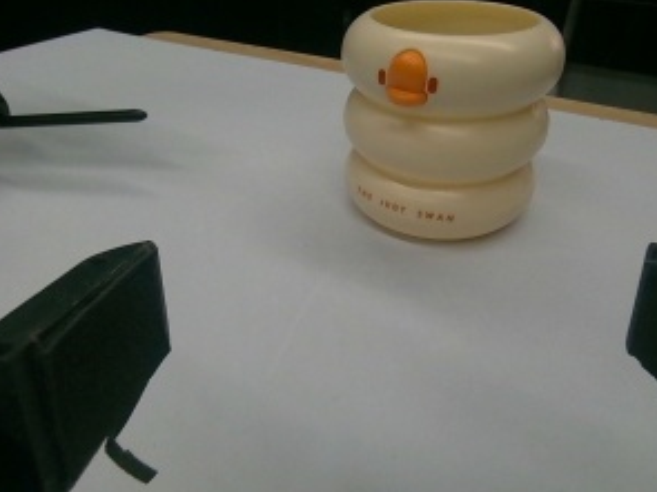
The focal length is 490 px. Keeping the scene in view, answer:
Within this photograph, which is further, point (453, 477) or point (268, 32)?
point (268, 32)

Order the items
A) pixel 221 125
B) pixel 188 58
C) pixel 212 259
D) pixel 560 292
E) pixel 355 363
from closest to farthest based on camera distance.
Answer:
pixel 355 363, pixel 560 292, pixel 212 259, pixel 221 125, pixel 188 58

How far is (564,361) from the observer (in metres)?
0.180

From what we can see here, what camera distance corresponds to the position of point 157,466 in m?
0.157

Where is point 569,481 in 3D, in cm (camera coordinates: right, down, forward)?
(7.4, 7.3, 14.4)

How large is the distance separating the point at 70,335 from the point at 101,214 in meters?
0.235

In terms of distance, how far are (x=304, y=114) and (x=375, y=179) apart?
177mm

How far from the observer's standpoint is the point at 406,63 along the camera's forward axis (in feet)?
0.626

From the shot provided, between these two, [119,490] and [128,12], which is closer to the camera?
[119,490]

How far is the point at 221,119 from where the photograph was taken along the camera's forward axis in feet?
1.269

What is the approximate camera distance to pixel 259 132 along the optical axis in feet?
1.195

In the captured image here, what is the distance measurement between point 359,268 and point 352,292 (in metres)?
0.018

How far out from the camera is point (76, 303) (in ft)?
0.221

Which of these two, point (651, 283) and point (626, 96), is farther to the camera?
point (626, 96)

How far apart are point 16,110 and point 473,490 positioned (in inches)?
17.20

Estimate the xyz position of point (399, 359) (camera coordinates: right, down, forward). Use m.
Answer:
(0.028, 0.044, 0.186)

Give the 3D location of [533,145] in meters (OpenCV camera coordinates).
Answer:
(0.095, -0.046, 0.218)

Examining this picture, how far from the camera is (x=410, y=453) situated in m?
0.155

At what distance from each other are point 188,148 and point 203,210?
0.286 feet

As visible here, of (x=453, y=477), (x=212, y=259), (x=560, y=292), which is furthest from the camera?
(x=212, y=259)

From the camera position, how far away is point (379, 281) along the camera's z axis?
0.223 m

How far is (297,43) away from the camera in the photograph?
155.1 cm

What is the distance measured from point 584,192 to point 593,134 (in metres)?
0.093
